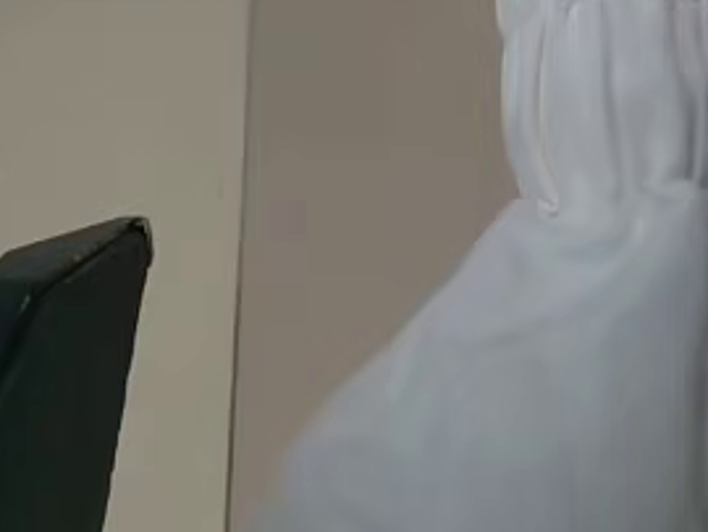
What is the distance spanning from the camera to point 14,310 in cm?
7.6

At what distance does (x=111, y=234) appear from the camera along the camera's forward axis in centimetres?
9.5

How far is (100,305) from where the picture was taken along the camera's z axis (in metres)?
0.090

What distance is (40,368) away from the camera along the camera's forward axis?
75 mm

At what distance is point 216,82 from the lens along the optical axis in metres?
0.485

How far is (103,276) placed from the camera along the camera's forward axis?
9.1 cm

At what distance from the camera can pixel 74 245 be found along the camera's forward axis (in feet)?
0.299

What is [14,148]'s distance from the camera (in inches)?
21.84
